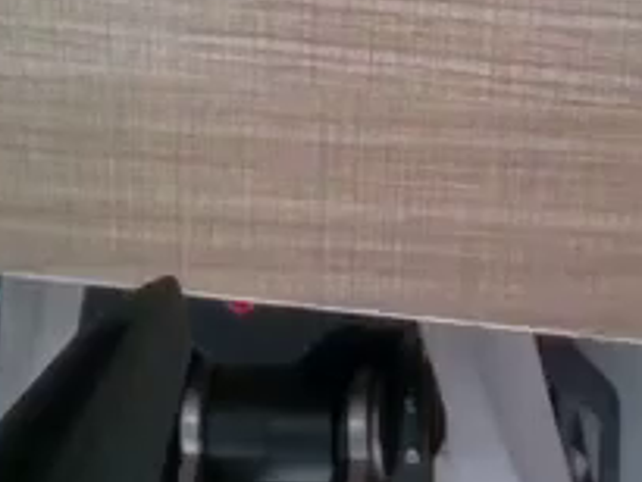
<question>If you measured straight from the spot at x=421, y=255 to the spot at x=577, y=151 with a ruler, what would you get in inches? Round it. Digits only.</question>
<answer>2</answer>
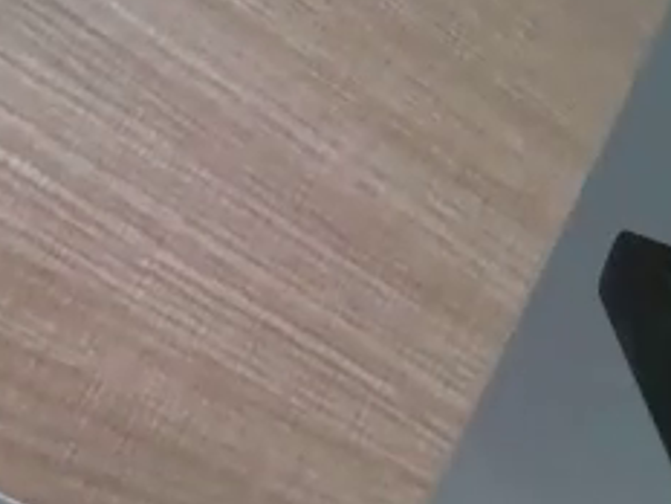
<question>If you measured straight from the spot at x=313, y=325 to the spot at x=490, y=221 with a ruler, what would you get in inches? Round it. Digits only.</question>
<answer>3</answer>
